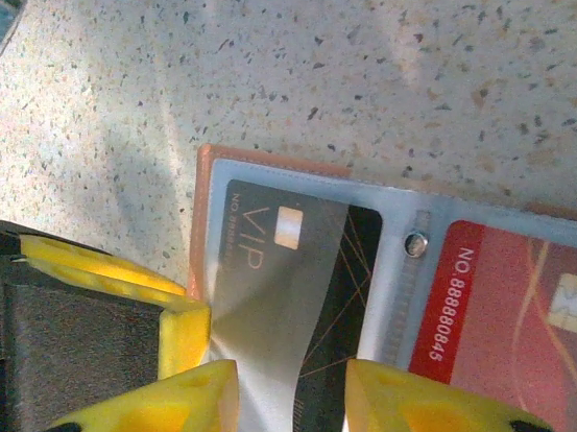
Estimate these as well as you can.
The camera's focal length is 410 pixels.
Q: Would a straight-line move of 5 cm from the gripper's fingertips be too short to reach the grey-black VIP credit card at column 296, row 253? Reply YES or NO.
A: NO.
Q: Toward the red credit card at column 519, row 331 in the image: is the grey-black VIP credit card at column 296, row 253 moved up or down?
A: Down.
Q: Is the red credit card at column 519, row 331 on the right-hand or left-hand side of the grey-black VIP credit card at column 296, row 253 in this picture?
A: Right.
